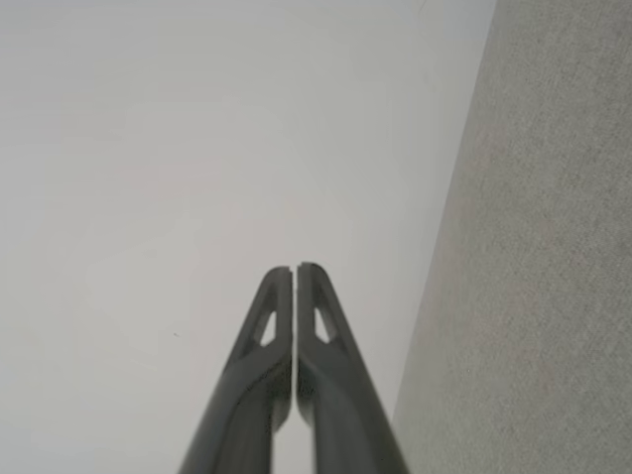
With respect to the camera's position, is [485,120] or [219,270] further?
[219,270]

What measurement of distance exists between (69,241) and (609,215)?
53.3 cm

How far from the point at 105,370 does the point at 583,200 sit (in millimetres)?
610

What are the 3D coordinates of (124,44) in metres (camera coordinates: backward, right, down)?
(-0.463, -0.190, -0.192)

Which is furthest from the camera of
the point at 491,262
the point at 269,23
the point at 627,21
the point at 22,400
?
the point at 22,400

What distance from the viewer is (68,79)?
0.470m

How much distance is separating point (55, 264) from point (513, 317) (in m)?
0.502

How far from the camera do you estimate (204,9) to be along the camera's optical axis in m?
0.464

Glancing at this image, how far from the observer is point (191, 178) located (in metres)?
0.543

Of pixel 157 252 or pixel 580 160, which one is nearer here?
pixel 580 160

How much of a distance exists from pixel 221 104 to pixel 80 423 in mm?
496

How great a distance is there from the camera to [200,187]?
1.800ft

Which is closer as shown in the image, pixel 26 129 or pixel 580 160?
pixel 580 160

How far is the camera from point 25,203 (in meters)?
0.527

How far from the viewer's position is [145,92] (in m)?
0.490

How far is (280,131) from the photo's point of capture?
1.739ft

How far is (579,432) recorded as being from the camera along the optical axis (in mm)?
238

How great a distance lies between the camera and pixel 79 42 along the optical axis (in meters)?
0.456

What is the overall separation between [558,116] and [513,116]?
50 millimetres

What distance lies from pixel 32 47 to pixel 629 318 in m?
0.520

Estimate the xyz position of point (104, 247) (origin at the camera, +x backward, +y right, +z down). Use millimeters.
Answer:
(-565, -248, 13)

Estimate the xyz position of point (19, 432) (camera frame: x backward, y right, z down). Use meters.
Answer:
(-0.682, -0.416, 0.276)

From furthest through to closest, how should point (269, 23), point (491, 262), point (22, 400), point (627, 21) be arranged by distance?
point (22, 400), point (269, 23), point (491, 262), point (627, 21)
